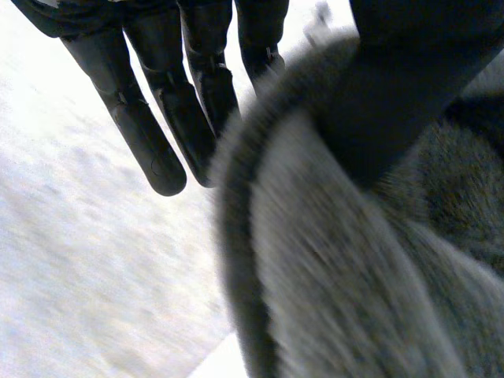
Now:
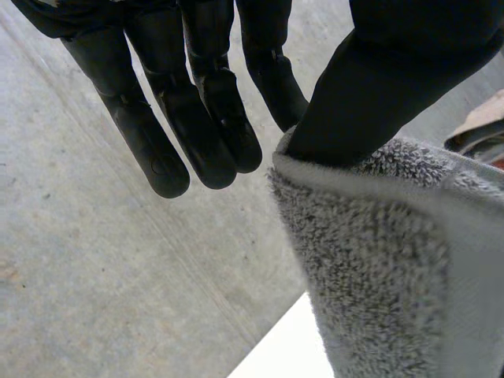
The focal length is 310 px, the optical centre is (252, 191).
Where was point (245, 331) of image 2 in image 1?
out of view
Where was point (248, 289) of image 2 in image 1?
[140, 349]
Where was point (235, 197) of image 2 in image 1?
[139, 233]
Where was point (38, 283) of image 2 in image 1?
out of view
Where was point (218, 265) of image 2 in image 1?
[103, 318]
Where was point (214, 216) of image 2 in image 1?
[107, 256]
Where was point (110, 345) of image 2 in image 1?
out of view
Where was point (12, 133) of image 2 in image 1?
out of view
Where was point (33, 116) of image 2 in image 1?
out of view
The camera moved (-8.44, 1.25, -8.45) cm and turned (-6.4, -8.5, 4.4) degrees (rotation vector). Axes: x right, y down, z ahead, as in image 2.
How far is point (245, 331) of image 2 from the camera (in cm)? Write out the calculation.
Same point in image 1: out of view, so can't triangulate
Estimated depth ≈ 64.9 cm
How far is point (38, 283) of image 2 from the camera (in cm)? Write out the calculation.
Same point in image 1: out of view, so can't triangulate
Estimated depth ≈ 53.2 cm
